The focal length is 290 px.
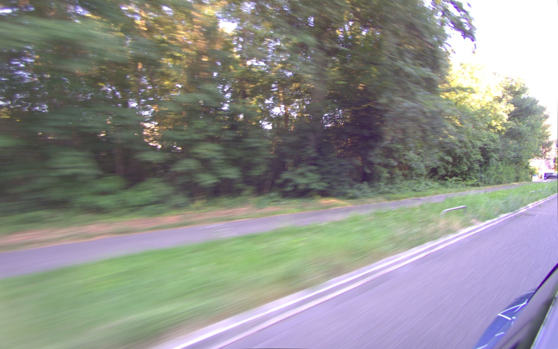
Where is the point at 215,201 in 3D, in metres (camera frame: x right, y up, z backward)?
(-2.14, -1.06, -10.31)

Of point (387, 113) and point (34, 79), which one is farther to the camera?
point (387, 113)

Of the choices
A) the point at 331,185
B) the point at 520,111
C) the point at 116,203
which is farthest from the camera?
the point at 520,111

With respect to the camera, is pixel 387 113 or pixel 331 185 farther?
pixel 331 185

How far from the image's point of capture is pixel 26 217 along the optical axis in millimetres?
6722

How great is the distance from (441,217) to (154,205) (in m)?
7.76

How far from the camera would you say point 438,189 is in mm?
19449

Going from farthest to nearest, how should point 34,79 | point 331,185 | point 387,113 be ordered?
point 331,185, point 387,113, point 34,79

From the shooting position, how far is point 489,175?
27452 mm

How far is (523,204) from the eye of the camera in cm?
1161

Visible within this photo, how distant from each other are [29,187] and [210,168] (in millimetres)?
4840

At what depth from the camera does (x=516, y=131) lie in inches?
1249

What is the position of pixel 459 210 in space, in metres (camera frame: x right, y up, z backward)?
(5.86, -1.21, -9.19)

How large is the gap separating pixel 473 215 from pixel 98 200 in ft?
34.9

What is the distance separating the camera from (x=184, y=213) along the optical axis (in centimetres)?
869

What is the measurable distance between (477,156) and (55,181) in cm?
2916

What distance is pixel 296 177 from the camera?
11831mm

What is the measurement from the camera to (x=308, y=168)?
12758mm

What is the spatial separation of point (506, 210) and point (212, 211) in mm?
9997

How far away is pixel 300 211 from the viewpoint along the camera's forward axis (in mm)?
10019

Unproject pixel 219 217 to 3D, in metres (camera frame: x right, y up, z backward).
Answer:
(-1.62, -1.29, -8.35)

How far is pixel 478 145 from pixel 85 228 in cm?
2767
